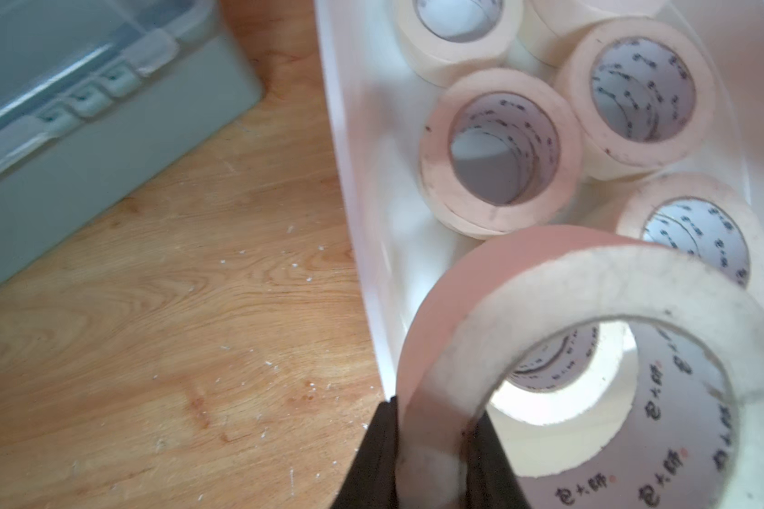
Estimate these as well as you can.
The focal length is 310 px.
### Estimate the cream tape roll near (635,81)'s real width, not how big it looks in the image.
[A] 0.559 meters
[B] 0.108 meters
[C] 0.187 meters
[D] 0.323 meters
B

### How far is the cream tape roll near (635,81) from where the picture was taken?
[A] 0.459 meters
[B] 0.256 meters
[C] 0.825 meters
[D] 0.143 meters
B

